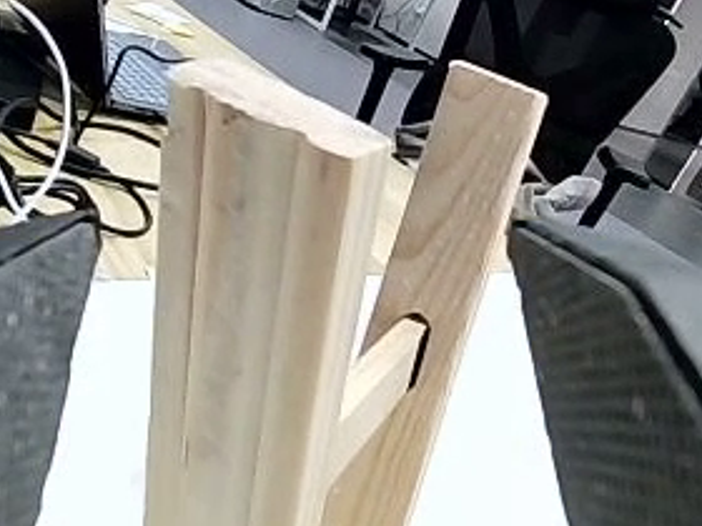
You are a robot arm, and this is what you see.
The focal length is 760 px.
In terms of distance from the camera, does the point at (199, 331) exceed the point at (16, 366)?
[A] Yes
[B] No
Answer:
[A] Yes
Compare the depth of the point at (670, 369) and the point at (317, 246). Which is farther?
[A] the point at (670, 369)
[B] the point at (317, 246)
Answer:
[B] the point at (317, 246)
Going by depth from the camera, is the point at (424, 214) the nearer one relative to the point at (537, 239)?
[A] Yes
[B] No
Answer:
[B] No
Is the point at (487, 141) less than 9cm out from the lens?
[A] Yes
[B] No
Answer:
[B] No
